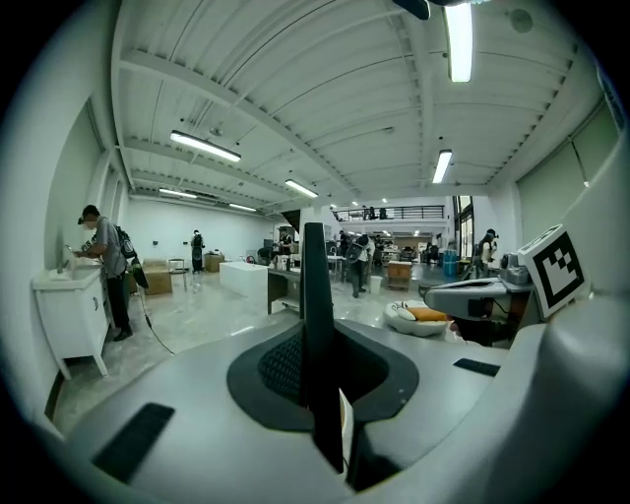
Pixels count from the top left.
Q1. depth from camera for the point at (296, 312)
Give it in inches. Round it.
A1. ~94 in.

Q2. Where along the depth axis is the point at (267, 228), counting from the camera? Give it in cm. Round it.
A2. ~587 cm.

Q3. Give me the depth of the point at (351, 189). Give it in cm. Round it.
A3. ~408 cm.

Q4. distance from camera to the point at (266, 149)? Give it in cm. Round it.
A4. ~242 cm.

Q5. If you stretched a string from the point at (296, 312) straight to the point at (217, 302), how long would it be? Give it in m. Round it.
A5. ~1.52 m.

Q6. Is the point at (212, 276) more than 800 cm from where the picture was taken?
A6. No.

